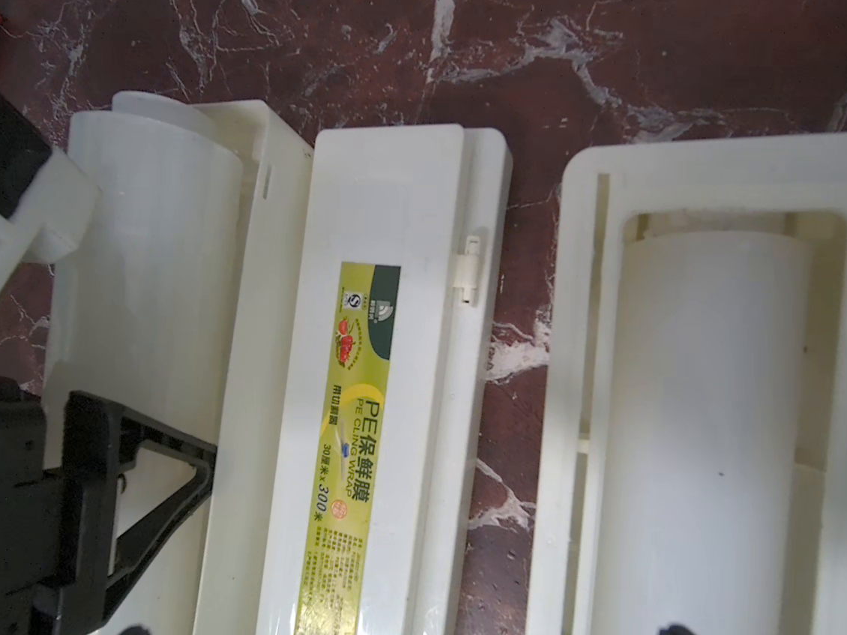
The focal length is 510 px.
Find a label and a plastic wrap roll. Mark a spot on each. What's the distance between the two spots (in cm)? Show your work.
Label: pixel (355, 403), depth ≈ 22.8 cm
Plastic wrap roll: pixel (715, 288), depth ≈ 14.7 cm
Difference in the image plane ≈ 11.8 cm
Depth difference = 22.8 - 14.7 = 8.1 cm
Total distance = √(difference in the image plane² + depth difference²) = √(11.8² + 8.1²) = 14.3 cm
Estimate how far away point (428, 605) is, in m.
0.225
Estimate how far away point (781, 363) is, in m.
0.147
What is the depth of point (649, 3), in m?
0.221
